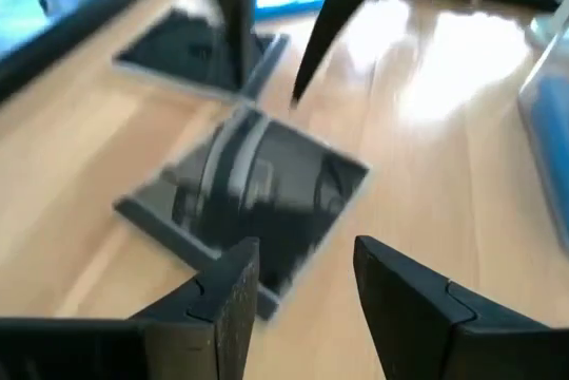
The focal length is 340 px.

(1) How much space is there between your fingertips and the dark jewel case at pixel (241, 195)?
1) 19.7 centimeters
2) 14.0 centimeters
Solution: 2) 14.0 centimeters
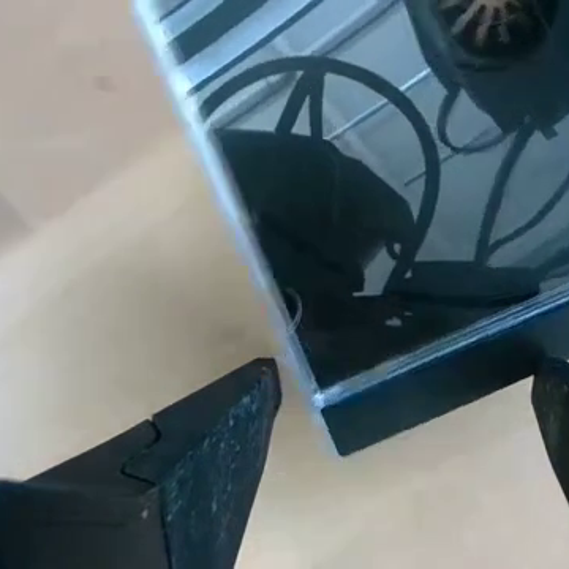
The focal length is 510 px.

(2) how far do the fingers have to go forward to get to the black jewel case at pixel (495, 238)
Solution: 0.8 centimeters
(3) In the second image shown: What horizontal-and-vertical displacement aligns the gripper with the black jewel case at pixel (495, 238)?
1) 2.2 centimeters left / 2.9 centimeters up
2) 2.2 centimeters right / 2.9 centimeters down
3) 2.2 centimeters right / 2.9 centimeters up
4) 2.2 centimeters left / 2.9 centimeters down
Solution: 3) 2.2 centimeters right / 2.9 centimeters up
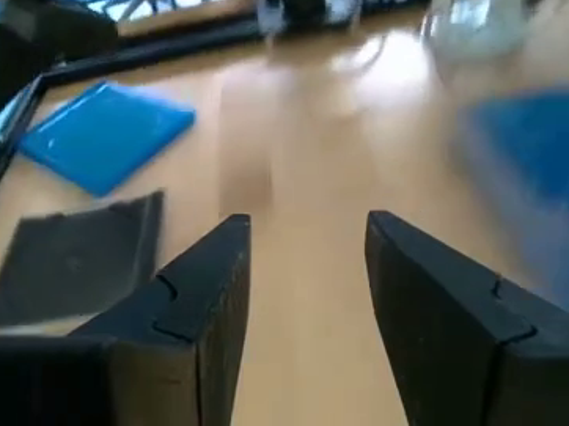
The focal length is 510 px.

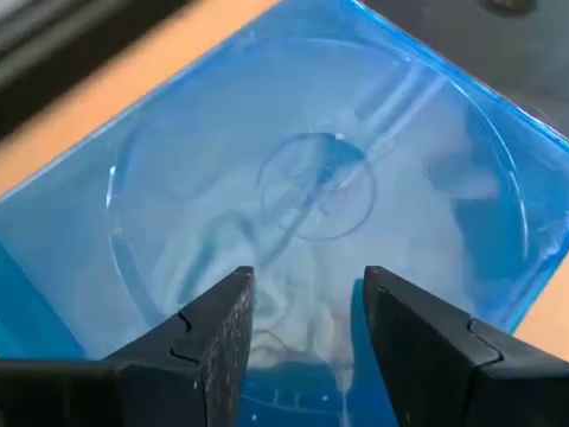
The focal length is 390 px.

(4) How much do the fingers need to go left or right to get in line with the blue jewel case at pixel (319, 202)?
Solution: 0.9 centimeters right
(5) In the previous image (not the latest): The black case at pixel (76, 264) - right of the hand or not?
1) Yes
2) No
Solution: 2) No
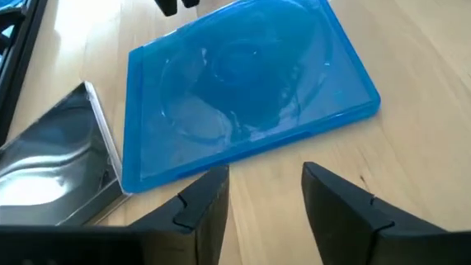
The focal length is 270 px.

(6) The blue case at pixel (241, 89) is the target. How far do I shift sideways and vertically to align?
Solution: 0.9 centimeters left / 1.9 centimeters up
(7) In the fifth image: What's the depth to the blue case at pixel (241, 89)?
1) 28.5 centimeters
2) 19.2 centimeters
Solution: 2) 19.2 centimeters
